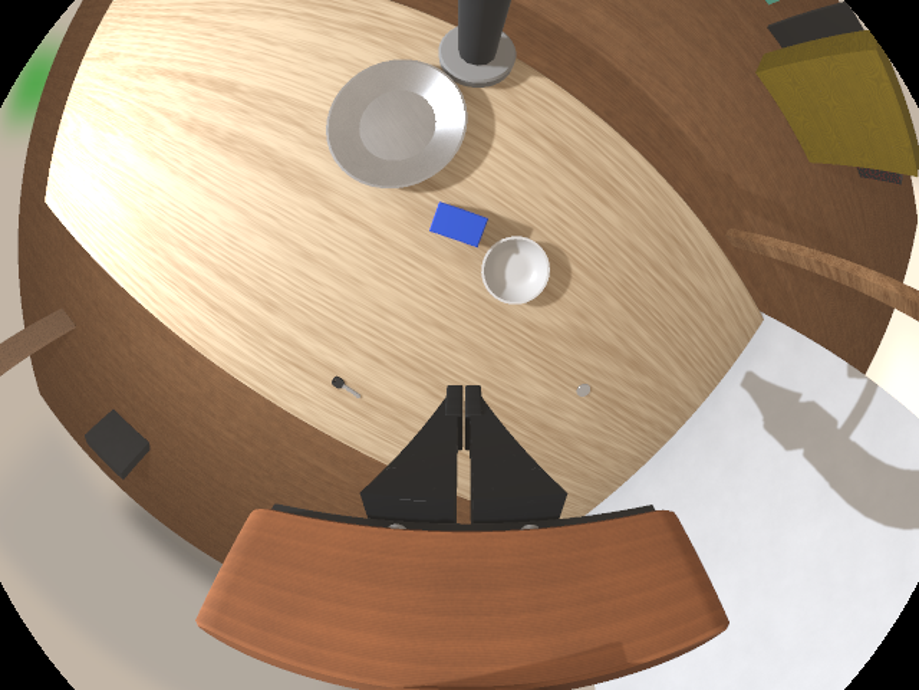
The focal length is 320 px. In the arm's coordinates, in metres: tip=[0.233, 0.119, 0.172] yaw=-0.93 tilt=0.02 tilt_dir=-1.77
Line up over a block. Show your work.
Block: pixel (458, 224)
Spot straight below the gripper: (460, 278)
Offset right in the image ≈ -0.003 m
Offset up in the image ≈ 0.068 m
Image right, in the arm's axes = (cos(yaw), sin(yaw)) = (cos(-0.93), sin(-0.93)) = (0.598, -0.802)
Image up, in the arm's axes = (-sin(yaw), cos(yaw)) = (0.802, 0.598)
Move = offset right · image right + offset up · image up = -0.003 · (0.598, -0.802) + 0.068 · (0.802, 0.598) = (0.053, 0.043) m
Goal = tip + move = (0.233, 0.119) + (0.053, 0.043) = (0.286, 0.162) m
Distance to move = √(0.053² + 0.043²) = 0.068 m
Lined up to begin with (within 0.02 m)? 0.068 ≥ 0.02, so no
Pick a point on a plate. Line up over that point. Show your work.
Plate: pixel (397, 124)
Spot straight below the gripper: (460, 278)
Offset right in the image ≈ -0.074 m
Offset up in the image ≈ 0.194 m
Image right, in the arm's axes = (cos(yaw), sin(yaw)) = (cos(-0.93), sin(-0.93)) = (0.598, -0.802)
Image up, in the arm's axes = (-sin(yaw), cos(yaw)) = (0.802, 0.598)
Move = offset right · image right + offset up · image up = -0.074 · (0.598, -0.802) + 0.194 · (0.802, 0.598) = (0.111, 0.175) m
Goal = tip + move = (0.233, 0.119) + (0.111, 0.175) = (0.344, 0.294) m
Distance to move = √(0.111² + 0.175²) = 0.207 m
Lined up to begin with (within 0.02 m)? 0.207 ≥ 0.02, so no
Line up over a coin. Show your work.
Coin: pixel (583, 390)
Spot straight below the gripper: (460, 278)
Offset right in the image ≈ 0.185 m
Offset up in the image ≈ -0.164 m
Image right, in the arm's axes = (cos(yaw), sin(yaw)) = (cos(-0.93), sin(-0.93)) = (0.598, -0.802)
Image up, in the arm's axes = (-sin(yaw), cos(yaw)) = (0.802, 0.598)
Move = offset right · image right + offset up · image up = 0.185 · (0.598, -0.802) + (-0.164) · (0.802, 0.598) = (-0.021, -0.246) m
Goal = tip + move = (0.233, 0.119) + (-0.021, -0.246) = (0.212, -0.127) m
Distance to move = √((-0.021)² + (-0.246)²) = 0.247 m
Lined up to begin with (within 0.02 m)? 0.247 ≥ 0.02, so no
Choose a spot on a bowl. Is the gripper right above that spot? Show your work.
Bowl: pixel (516, 270)
Spot straight below the gripper: (460, 278)
Offset right in the image ≈ 0.068 m
Offset up in the image ≈ 0.011 m
Image right, in the arm's axes = (cos(yaw), sin(yaw)) = (cos(-0.93), sin(-0.93)) = (0.598, -0.802)
Image up, in the arm's axes = (-sin(yaw), cos(yaw)) = (0.802, 0.598)
Move = offset right · image right + offset up · image up = 0.068 · (0.598, -0.802) + 0.011 · (0.802, 0.598) = (0.049, -0.048) m
Goal = tip + move = (0.233, 0.119) + (0.049, -0.048) = (0.282, 0.071) m
Distance to move = √(0.049² + (-0.048)²) = 0.069 m
Lined up (within 0.02 m)? 0.069 ≥ 0.02, so no
